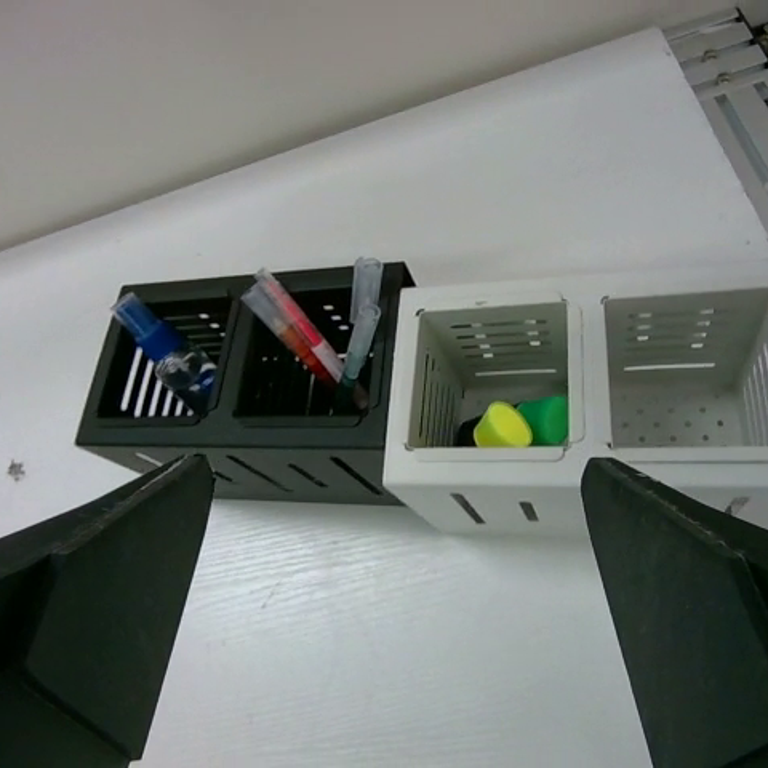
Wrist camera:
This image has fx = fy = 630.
the blue cap at pixel column 154, row 335 left-right offset from the jaws: 145 millimeters left
fingers to the blue cap at pixel column 154, row 335 forward along the approach axis: 186 millimeters
